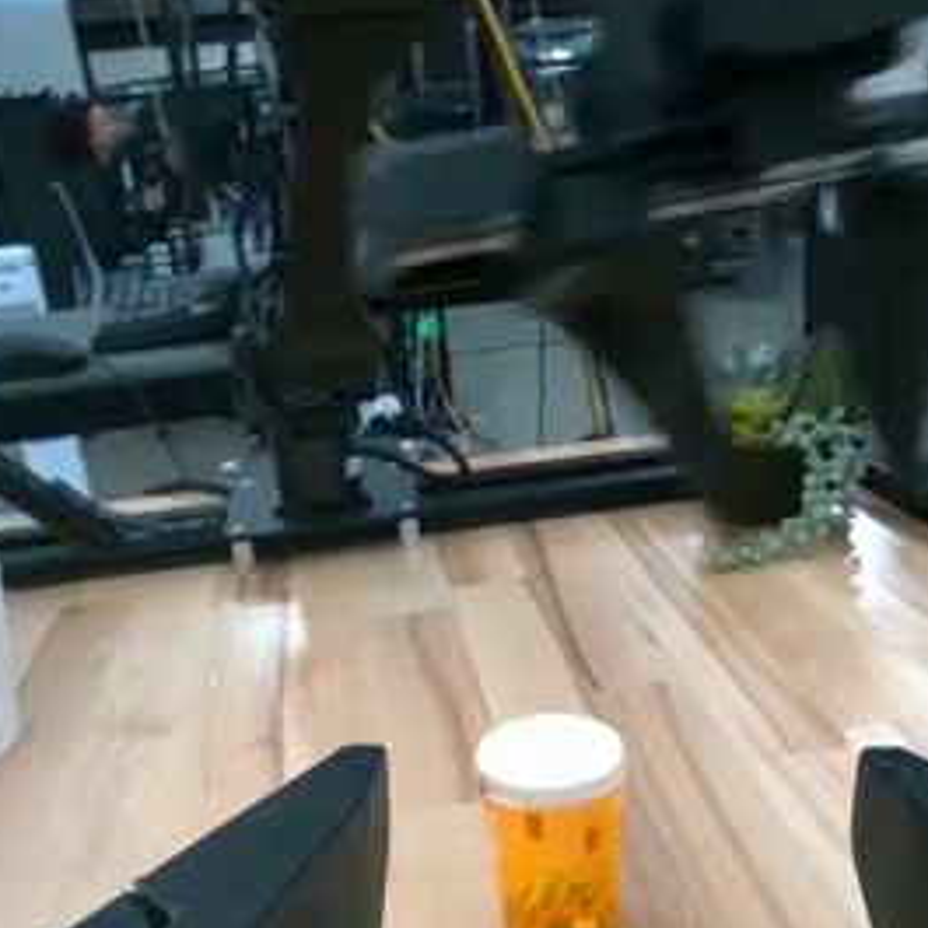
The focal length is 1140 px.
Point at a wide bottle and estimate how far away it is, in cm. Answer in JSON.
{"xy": [551, 831], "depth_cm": 34.0}
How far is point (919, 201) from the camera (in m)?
0.260
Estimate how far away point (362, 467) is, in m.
0.753
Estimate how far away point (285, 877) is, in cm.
7.5
